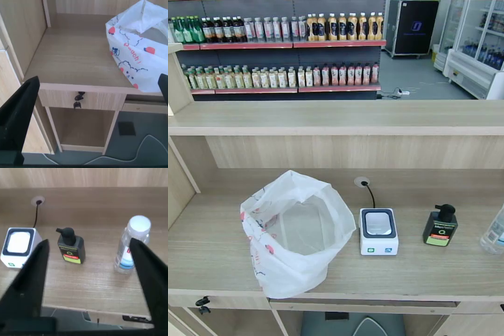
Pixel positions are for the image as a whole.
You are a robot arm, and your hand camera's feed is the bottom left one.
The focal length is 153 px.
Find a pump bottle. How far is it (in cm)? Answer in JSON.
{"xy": [69, 249], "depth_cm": 40.2}
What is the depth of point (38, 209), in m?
0.613
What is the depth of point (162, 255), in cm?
47.7
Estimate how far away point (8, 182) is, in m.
0.657
